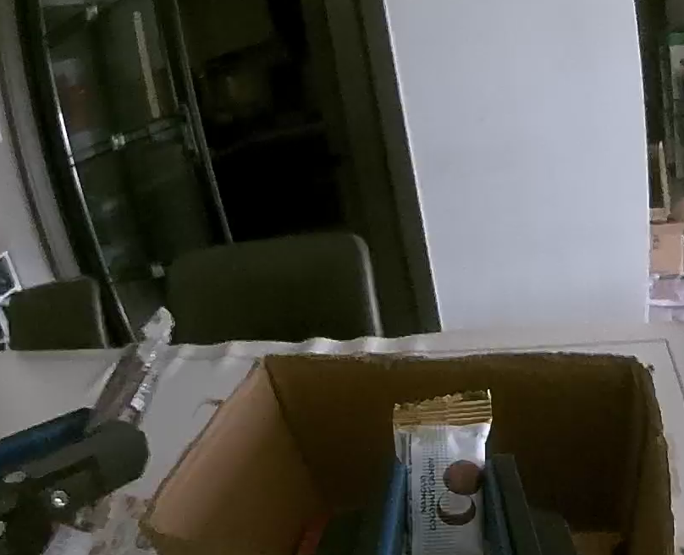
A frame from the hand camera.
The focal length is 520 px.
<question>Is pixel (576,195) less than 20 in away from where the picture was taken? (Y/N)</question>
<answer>N</answer>
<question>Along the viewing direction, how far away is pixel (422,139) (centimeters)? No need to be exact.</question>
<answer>129 cm, roughly.</answer>
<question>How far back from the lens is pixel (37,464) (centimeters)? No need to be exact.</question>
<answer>12 cm, roughly.</answer>
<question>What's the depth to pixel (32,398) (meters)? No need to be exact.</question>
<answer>It's 0.76 m away.</answer>
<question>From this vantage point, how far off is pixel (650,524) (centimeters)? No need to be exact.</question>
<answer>Around 17 cm.</answer>
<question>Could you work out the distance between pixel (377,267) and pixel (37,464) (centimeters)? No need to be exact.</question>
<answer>Close to 153 cm.</answer>
